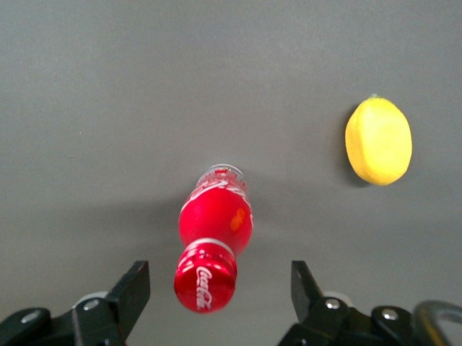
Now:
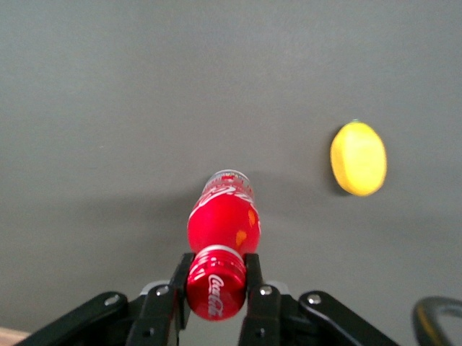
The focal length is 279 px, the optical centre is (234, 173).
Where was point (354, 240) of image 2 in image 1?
[374, 238]
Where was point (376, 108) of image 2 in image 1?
[398, 82]
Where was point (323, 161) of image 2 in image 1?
[337, 146]
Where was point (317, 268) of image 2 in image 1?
[332, 271]
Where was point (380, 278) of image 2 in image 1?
[405, 282]
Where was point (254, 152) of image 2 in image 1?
[256, 137]
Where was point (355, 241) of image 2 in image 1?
[375, 239]
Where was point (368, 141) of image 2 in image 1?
[391, 119]
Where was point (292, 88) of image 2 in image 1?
[299, 61]
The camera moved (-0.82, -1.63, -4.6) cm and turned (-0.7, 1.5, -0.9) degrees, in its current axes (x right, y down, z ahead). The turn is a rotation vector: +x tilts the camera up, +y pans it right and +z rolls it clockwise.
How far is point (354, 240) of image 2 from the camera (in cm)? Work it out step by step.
In image 1: (374, 238)
Lens distortion: small
Corrected for the turn = (374, 238) rotated by (0.7, -1.5, 0.9) degrees = (364, 236)
Shift in x = 364 - 354 = 10 px
Pixels from centre = 364 - 234 = 130 px
Depth = (focal length * move right - pixels from centre * move ahead) / shift = (279 * (-0.82) - 130 * (-4.6)) / 10 = (-228.78 - (-598)) / 10 = 369.22 / 10 = 36.9 cm
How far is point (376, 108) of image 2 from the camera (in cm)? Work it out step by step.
In image 1: (398, 82)
Lens distortion: small
Corrected for the turn = (398, 82) rotated by (0.7, -1.5, 0.9) degrees = (390, 82)
Shift in y = 82 - 108 = -26 px
Pixels from centre = 82 - 173 = -91 px
Depth = (focal length * move down - pixels from centre * move ahead) / shift = (279 * (-1.63) - (-91) * (-4.6)) / (-26) = (-454.77 - 418.6) / (-26) = -873.37 / (-26) = 33.6 cm
